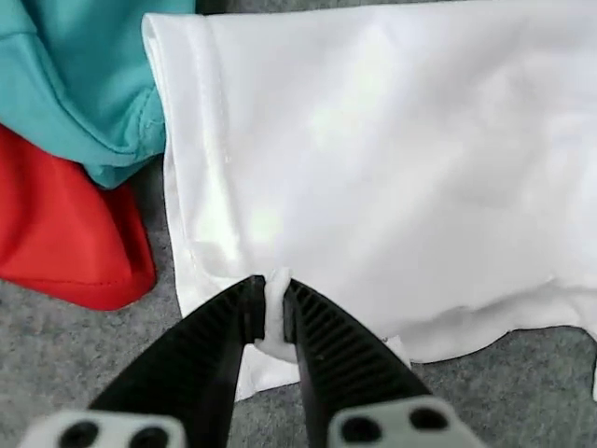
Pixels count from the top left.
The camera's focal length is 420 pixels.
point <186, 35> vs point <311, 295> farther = point <186, 35>
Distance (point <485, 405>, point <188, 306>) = 141mm
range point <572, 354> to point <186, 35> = 217mm
